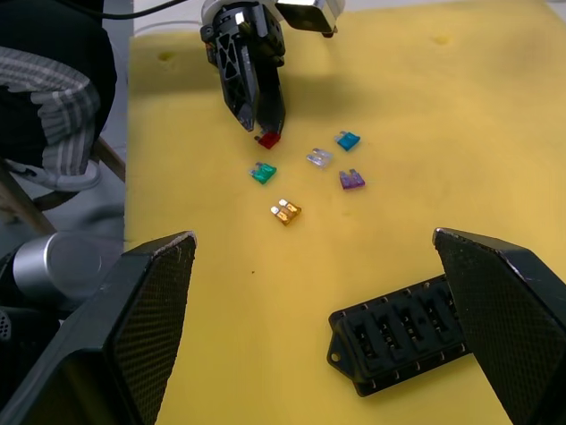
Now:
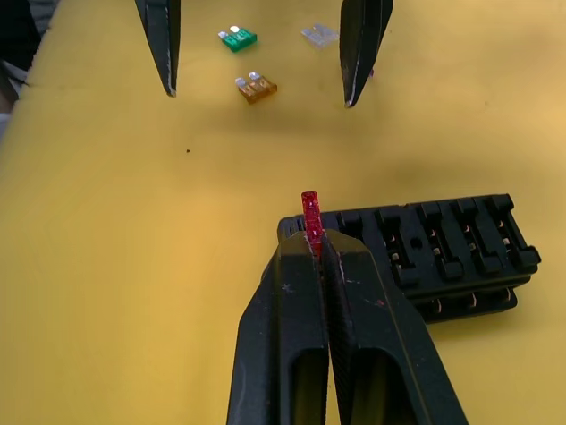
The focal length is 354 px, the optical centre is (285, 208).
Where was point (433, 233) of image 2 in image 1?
[429, 307]
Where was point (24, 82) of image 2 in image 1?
[120, 237]
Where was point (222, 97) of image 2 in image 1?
[264, 224]
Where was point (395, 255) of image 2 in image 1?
[409, 327]
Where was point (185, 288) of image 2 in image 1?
[281, 373]
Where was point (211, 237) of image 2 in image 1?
[287, 333]
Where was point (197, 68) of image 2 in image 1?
[240, 203]
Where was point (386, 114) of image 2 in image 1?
[379, 214]
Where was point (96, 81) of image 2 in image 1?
[171, 227]
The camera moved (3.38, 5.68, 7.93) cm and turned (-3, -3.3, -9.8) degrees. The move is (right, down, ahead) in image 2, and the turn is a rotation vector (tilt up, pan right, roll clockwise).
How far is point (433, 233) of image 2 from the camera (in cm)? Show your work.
In image 1: (429, 307)
Lens distortion: small
Corrected for the turn = (429, 307) rotated by (3, 3.3, 9.8) degrees = (433, 314)
Disparity in y = 314 - 233 = 81 px
Pixels from centre = 314 - 208 = 106 px
Depth = (focal length · move down - pixels from centre · move ahead) / disparity = (354 · 5.68 - 106 · 7.93) / 81 = (2010.72 - 840.58) / 81 = 1170.14 / 81 = 14.4 cm
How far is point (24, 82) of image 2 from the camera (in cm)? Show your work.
In image 1: (120, 237)
Lens distortion: small
Corrected for the turn = (120, 237) rotated by (3, 3.3, 9.8) degrees = (143, 192)
Disparity in x = 143 - 24 = 119 px
Pixels from centre = 143 - 285 = -142 px
Depth = (focal length · move right - pixels from centre · move ahead) / disparity = (354 · 3.38 - (-142) · 7.93) / 119 = (1196.52 - (-1126.06)) / 119 = 2322.58 / 119 = 19.5 cm
